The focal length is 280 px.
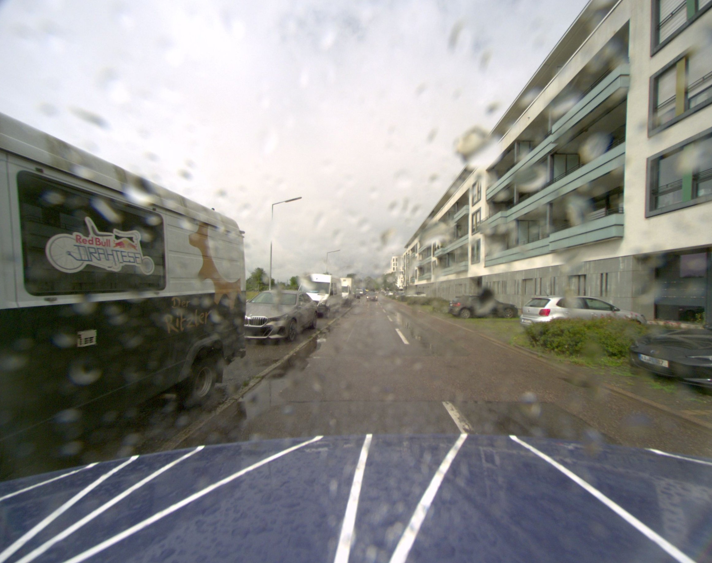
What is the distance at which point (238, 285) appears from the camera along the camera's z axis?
4.77m

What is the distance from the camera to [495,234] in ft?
97.2

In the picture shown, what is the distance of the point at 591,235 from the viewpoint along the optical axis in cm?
1434

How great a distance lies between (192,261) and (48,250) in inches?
75.5

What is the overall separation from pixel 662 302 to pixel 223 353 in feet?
58.0

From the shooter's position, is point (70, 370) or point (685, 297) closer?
point (70, 370)

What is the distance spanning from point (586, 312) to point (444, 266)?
48369 mm

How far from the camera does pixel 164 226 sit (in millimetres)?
3142

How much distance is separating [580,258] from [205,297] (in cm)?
1930

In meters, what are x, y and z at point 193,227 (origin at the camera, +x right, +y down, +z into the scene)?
(-2.02, -0.67, 3.65)

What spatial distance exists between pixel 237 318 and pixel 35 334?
2774 millimetres

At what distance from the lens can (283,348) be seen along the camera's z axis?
7.97m

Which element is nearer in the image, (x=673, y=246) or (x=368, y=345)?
(x=368, y=345)

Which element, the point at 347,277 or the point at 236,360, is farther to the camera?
the point at 347,277

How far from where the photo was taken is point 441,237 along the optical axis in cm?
5084

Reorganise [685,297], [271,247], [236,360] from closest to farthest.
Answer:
[236,360] < [685,297] < [271,247]

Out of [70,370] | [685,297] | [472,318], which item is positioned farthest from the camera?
[472,318]

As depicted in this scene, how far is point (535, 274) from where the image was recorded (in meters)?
20.3

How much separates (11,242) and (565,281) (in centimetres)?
2183

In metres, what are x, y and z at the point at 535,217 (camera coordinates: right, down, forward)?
(14.97, -5.27, 22.77)

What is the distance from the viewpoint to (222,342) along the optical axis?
4228 mm

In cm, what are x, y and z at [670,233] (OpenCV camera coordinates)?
(1280, -192, 1085)

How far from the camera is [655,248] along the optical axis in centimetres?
1141
